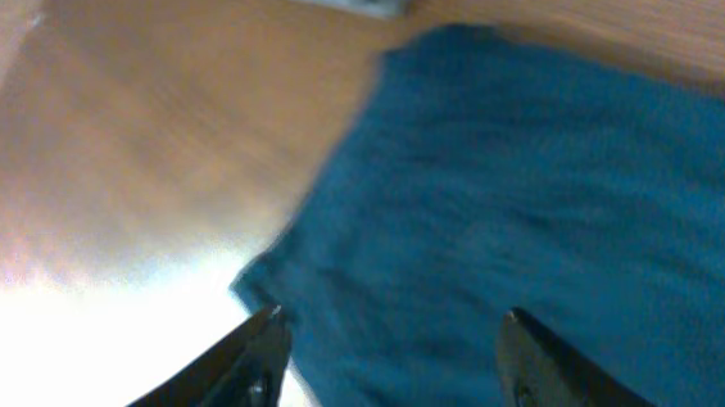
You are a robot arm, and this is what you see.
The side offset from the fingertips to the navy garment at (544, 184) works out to 0.079 metres right.
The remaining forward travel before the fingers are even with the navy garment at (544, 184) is 0.124 metres.
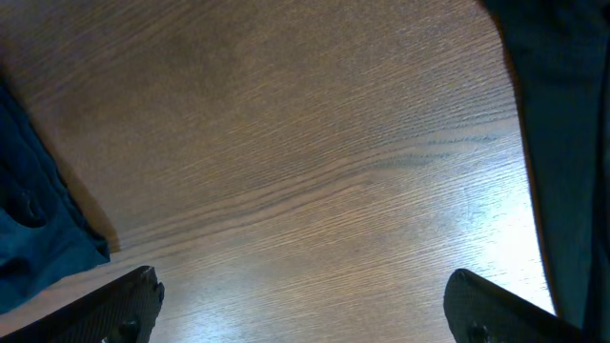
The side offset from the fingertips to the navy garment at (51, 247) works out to 0.260 metres left.
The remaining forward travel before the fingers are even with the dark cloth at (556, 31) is 0.145 metres.
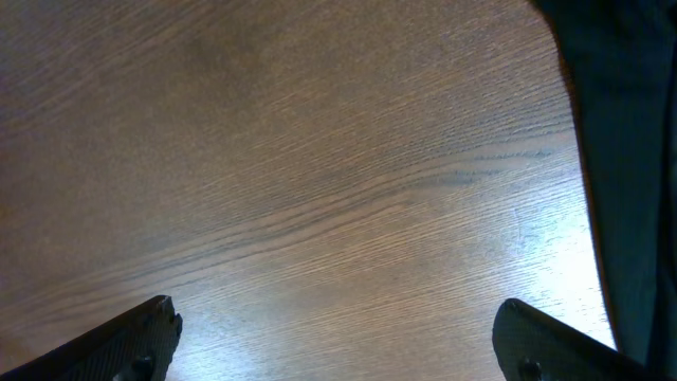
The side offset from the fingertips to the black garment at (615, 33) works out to 0.161 metres right.
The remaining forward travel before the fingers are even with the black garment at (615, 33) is 0.145 metres.
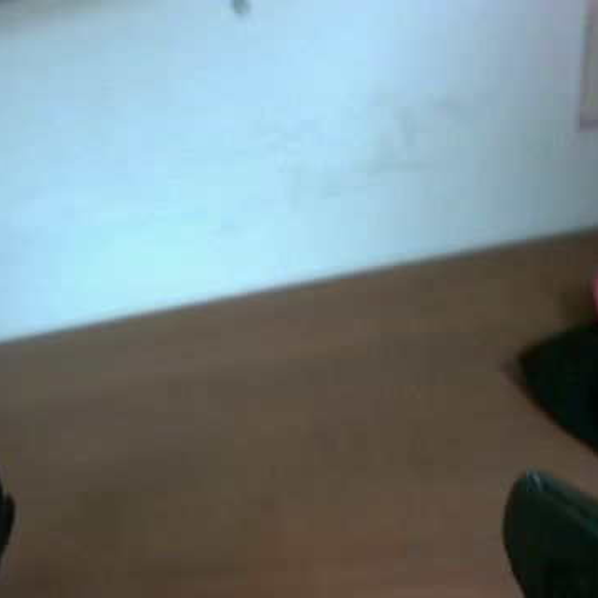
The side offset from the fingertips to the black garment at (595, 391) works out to 0.271 metres right.
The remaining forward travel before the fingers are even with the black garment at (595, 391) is 0.291 metres.
